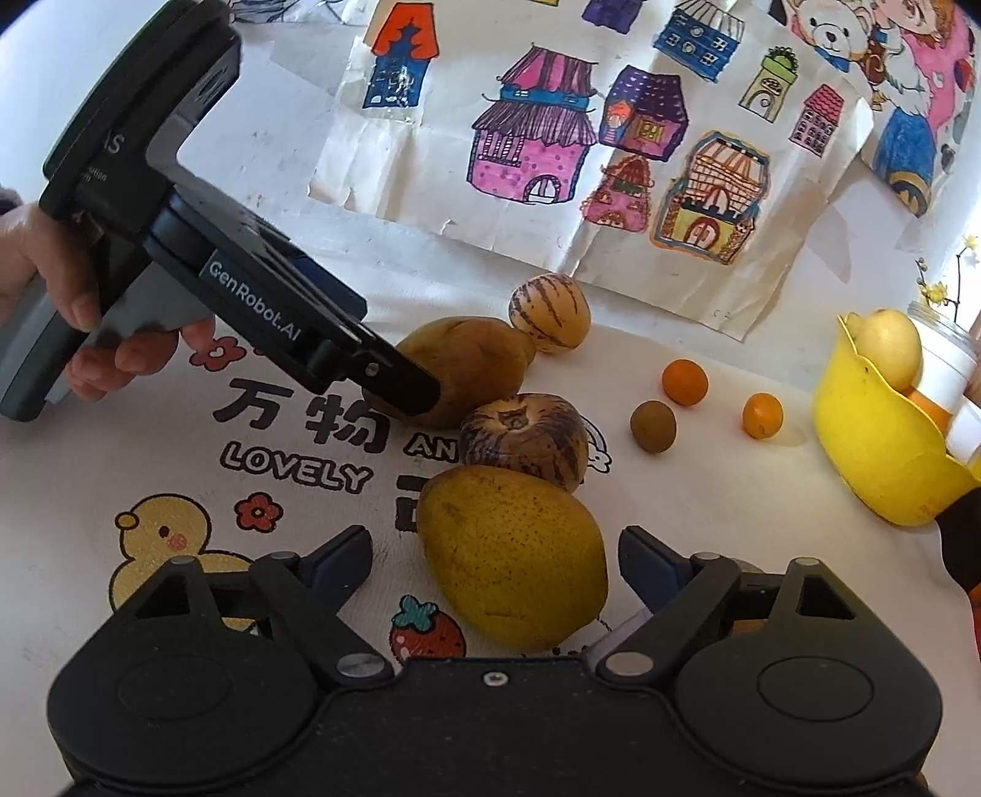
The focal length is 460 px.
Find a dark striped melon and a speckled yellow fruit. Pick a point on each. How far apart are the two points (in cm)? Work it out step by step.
Dark striped melon: at (522, 442), depth ~ 17.0 cm
Speckled yellow fruit: at (515, 558), depth ~ 11.1 cm
Difference in the image plane ~ 2.7 cm
Depth difference = 17.0 - 11.1 = 5.9 cm
Total distance = sqrt(difference in the image plane**2 + depth difference**2) = sqrt(2.7**2 + 5.9**2) = 6.5 cm
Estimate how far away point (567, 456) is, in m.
0.17
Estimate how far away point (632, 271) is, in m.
0.32
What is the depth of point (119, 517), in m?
0.13
